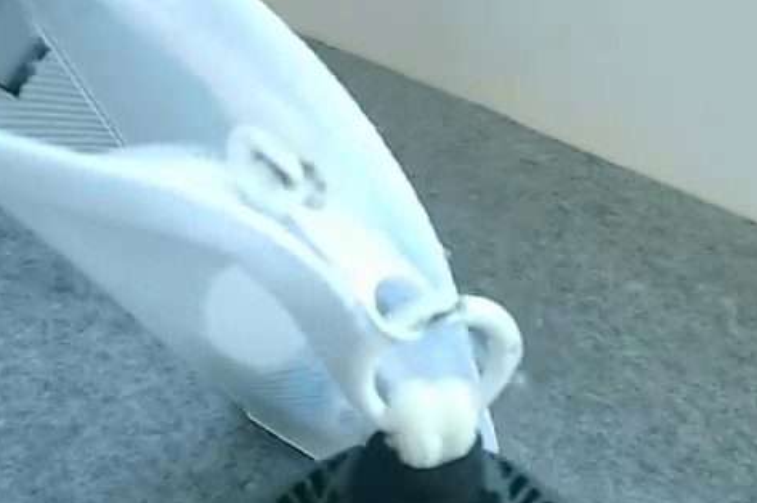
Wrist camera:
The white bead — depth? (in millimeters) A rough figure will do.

111 millimeters

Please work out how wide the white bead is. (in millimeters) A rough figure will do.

15 millimeters

